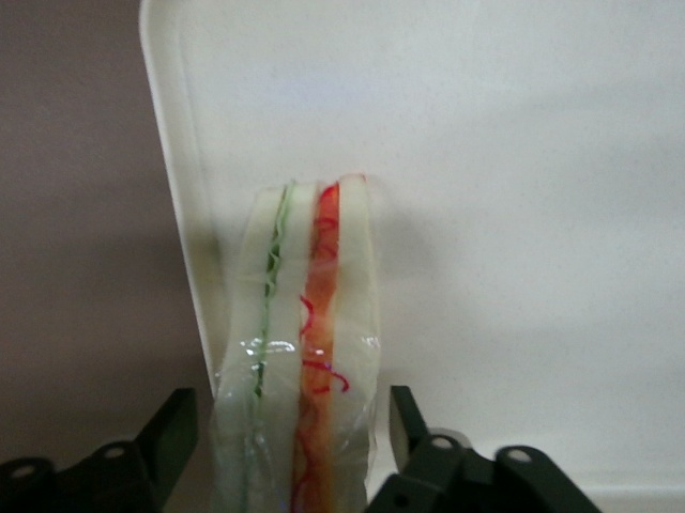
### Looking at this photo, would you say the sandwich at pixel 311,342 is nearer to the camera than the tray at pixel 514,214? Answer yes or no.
Yes.

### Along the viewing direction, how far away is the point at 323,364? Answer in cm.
14.1 cm.

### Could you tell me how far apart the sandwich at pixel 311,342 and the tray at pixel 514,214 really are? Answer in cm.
10.3 cm.

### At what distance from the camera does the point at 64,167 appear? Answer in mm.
192 mm.

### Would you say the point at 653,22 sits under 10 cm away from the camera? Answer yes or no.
No.

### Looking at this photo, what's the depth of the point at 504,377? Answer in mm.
197 mm.

